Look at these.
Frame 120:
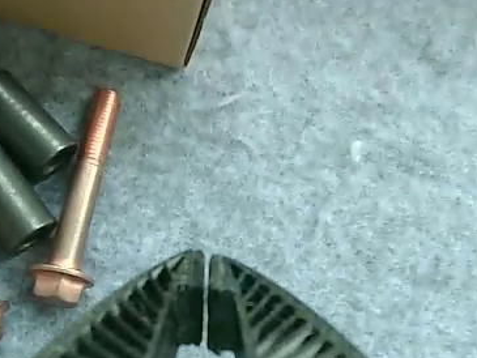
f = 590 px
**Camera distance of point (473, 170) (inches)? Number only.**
9.5

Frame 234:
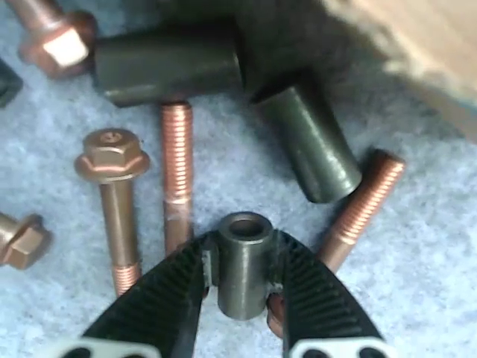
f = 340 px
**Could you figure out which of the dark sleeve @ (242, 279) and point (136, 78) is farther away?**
dark sleeve @ (242, 279)

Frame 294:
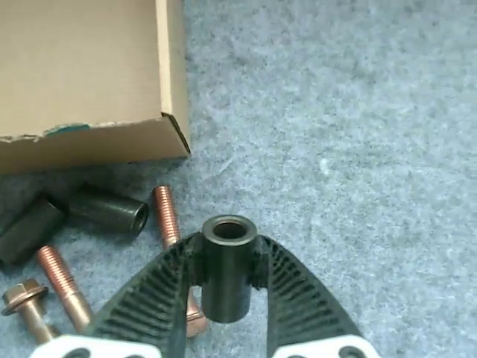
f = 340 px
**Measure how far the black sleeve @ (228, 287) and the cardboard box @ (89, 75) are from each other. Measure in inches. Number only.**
6.0

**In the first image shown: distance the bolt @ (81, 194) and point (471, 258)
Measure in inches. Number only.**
5.8

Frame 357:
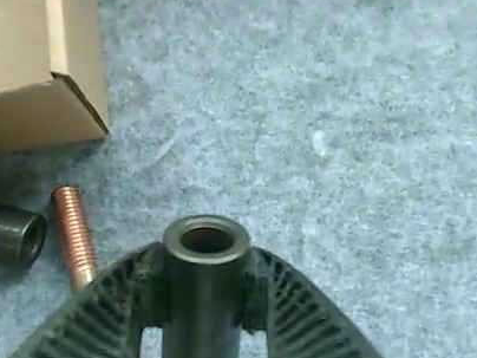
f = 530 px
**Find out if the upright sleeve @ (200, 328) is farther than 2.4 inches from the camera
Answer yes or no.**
Yes

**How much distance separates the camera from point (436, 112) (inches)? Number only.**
7.4

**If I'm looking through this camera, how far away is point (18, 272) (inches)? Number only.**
7.0

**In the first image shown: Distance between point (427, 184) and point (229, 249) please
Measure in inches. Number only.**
3.4

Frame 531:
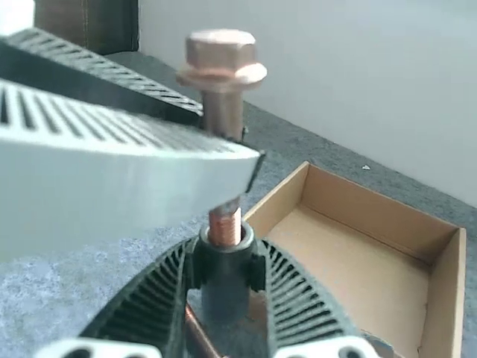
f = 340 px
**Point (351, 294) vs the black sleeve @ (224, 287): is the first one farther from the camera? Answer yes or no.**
Yes

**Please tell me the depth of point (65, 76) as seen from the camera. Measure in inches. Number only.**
3.3

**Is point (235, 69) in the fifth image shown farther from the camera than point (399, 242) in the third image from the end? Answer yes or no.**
No

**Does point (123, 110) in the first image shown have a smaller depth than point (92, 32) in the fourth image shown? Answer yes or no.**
No

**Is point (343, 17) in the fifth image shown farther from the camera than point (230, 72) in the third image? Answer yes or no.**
Yes

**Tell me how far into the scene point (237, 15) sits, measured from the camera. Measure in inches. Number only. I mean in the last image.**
21.0

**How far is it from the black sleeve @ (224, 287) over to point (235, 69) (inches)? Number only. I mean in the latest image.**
2.8

